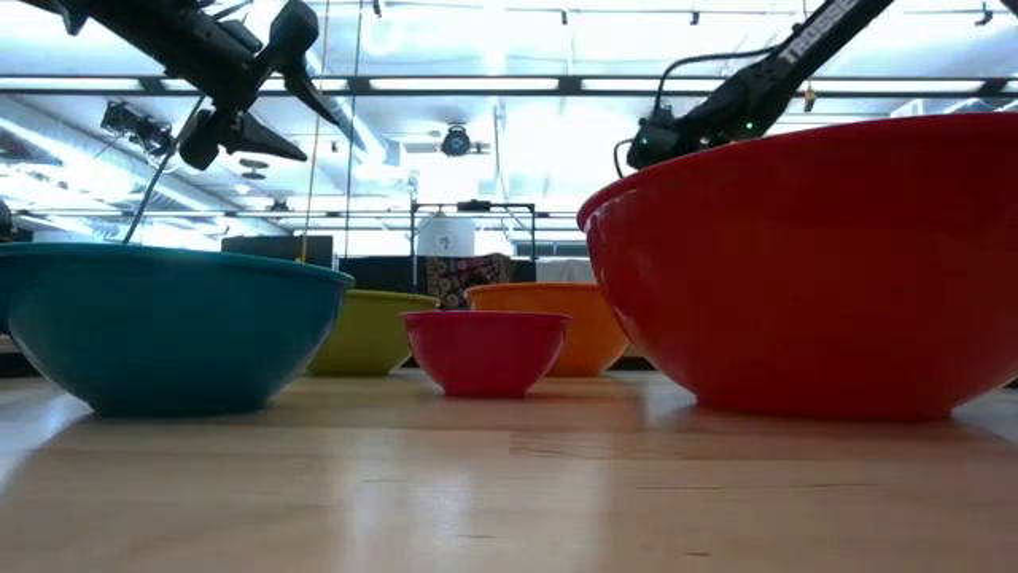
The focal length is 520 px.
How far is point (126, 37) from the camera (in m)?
0.428
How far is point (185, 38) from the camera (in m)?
0.437
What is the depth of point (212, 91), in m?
0.471
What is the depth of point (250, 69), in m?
0.474
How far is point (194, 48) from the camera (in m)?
0.442
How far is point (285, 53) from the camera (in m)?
0.462
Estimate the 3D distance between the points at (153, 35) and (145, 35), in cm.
0.6
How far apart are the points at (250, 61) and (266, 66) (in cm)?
1.5
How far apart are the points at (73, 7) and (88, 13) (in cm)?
0.9
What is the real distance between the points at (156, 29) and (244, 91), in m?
0.080
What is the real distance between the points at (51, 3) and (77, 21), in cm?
6.5
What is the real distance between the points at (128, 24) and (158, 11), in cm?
2.5
